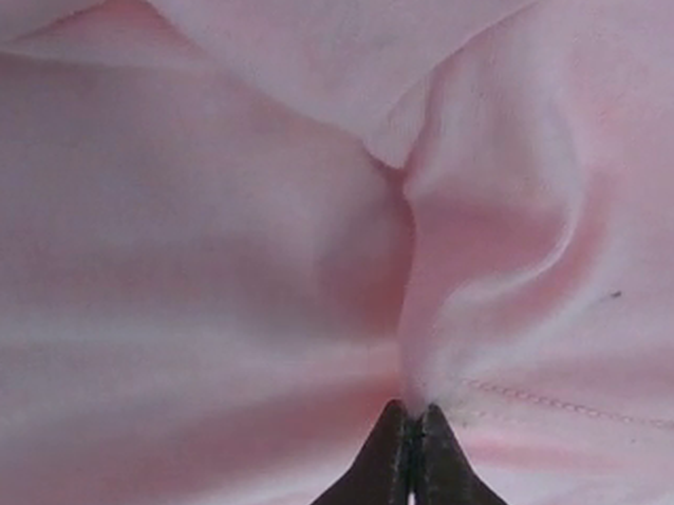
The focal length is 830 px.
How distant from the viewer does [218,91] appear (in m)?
0.125

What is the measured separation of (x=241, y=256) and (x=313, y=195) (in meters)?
0.015

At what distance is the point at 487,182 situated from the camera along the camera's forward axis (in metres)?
0.134

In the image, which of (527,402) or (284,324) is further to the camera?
(527,402)

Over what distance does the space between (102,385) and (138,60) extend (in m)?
0.057

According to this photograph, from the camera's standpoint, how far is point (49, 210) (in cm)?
12.4

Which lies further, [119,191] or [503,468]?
[503,468]

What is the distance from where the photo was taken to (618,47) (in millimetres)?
128

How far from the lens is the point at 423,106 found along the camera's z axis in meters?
0.128

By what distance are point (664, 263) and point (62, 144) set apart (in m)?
0.107

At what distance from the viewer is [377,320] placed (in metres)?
0.150

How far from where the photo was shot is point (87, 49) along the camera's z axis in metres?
0.116

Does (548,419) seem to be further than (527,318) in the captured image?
Yes

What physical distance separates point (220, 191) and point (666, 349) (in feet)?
0.329

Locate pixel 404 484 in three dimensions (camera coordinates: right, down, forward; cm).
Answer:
(0.9, 3.0, 10.3)

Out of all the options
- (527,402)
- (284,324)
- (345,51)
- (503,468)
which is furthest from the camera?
(503,468)

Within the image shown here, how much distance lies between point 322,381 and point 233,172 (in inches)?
1.84

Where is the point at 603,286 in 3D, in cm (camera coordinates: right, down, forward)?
(5.0, 0.6, 15.2)

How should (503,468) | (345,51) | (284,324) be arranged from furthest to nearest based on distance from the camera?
(503,468), (284,324), (345,51)

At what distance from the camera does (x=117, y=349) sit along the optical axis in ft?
0.450

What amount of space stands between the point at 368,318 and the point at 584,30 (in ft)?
0.200

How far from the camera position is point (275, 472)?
165mm

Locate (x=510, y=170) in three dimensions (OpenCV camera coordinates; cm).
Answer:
(2.8, -1.3, 13.2)
